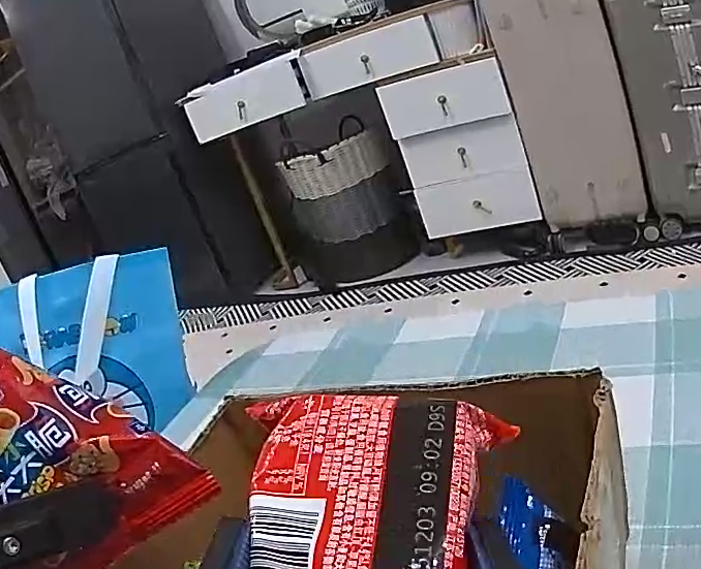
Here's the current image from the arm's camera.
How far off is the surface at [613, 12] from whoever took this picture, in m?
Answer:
1.506 meters
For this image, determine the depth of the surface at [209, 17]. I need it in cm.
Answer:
251.7 centimeters
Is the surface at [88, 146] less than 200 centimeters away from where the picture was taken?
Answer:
no
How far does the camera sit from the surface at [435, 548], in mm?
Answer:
95 millimeters
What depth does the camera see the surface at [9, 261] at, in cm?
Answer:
309.1 centimeters
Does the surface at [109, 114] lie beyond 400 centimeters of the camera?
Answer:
no
